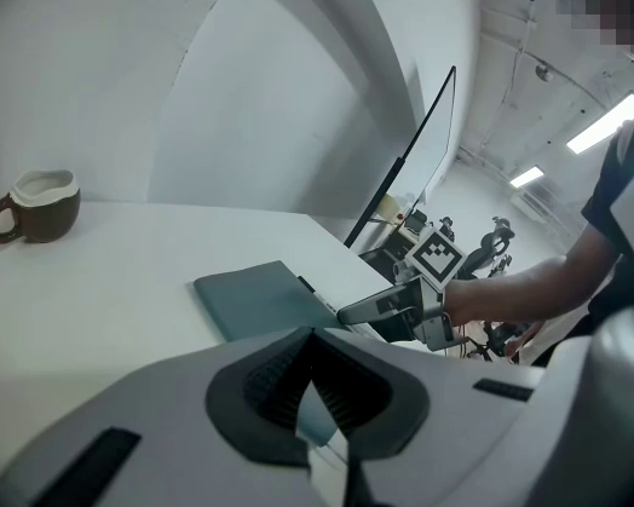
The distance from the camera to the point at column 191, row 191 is 47 cm.
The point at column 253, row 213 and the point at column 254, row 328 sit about 34 cm from each other.
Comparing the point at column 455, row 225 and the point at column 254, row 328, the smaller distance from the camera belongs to the point at column 254, row 328.
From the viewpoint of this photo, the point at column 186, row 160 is 39 cm away.
